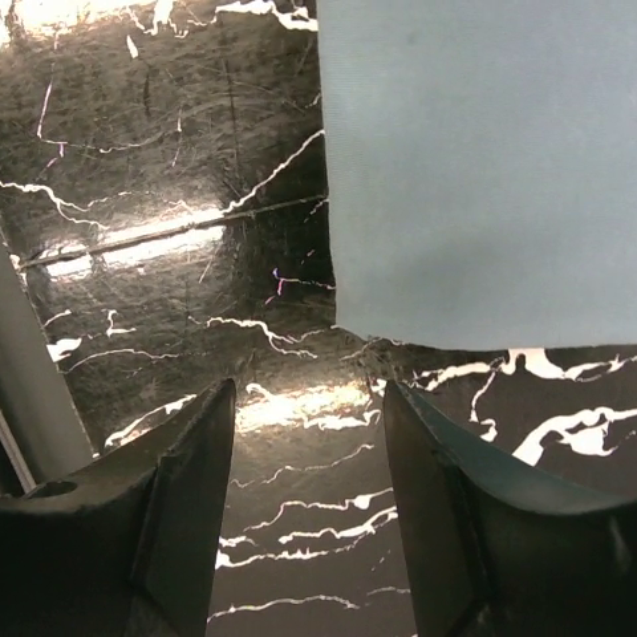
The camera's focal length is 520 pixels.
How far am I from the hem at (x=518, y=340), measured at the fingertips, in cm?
7.4 cm

